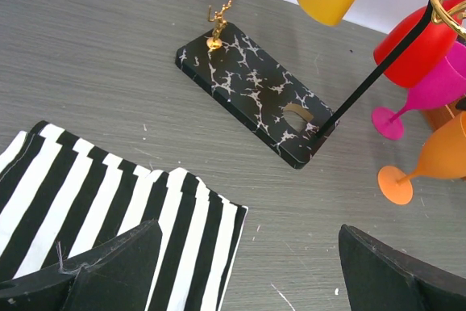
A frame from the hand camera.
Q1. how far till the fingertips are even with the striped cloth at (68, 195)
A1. About 137 millimeters along the axis.

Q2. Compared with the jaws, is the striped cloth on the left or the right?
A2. I'm going with left.

